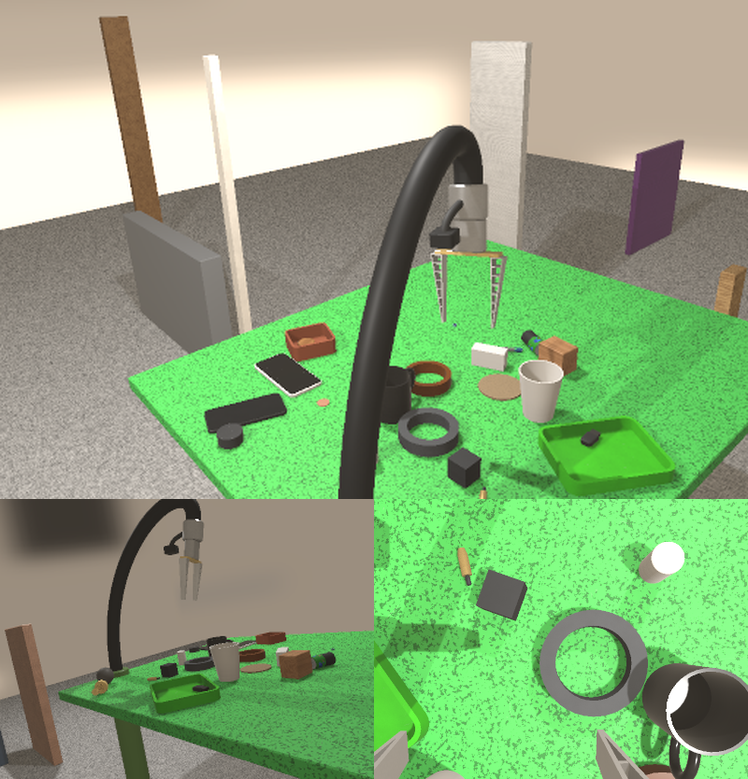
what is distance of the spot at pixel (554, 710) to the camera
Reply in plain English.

In camera coordinates, the spot at pixel (554, 710) has a depth of 375 mm.

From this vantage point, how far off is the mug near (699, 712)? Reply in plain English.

The mug near (699, 712) sits 373 mm from the camera.

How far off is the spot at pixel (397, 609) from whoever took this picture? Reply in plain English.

The image puts the spot at pixel (397, 609) at a depth of 374 mm.

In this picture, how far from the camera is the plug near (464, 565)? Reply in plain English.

From the viewpoint of this photo, the plug near (464, 565) is 366 mm away.

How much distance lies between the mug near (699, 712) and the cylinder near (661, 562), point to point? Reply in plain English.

The cylinder near (661, 562) lies at a distance from the mug near (699, 712) of about 162 mm.

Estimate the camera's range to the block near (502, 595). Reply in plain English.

The block near (502, 595) is at a depth of 338 mm.

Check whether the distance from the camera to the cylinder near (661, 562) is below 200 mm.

No

